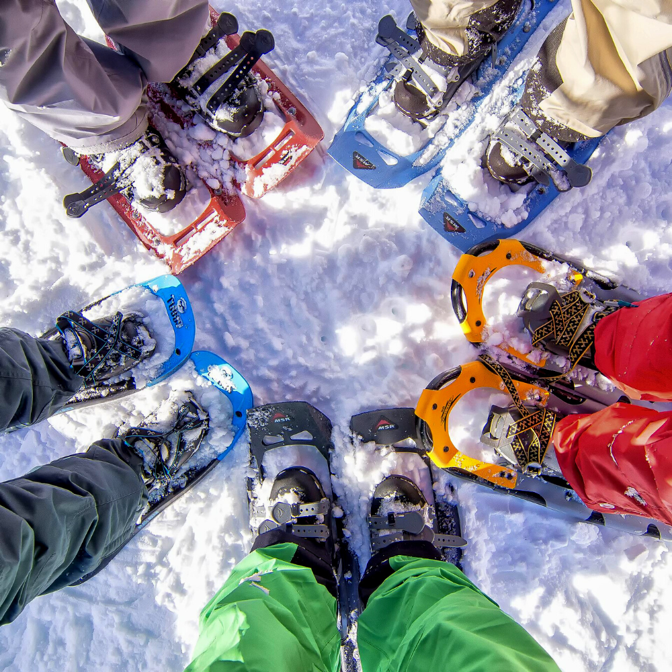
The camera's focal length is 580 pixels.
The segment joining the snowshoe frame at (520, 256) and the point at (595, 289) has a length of 143 millimetres.
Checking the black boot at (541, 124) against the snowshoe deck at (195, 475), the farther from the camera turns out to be the snowshoe deck.
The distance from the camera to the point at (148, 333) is 1055 millimetres.
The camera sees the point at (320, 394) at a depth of 1073 millimetres.
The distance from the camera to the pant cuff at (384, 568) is 910 millimetres.
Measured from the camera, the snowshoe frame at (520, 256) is 999 millimetres away.
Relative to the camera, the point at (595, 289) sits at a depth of 1003 millimetres.
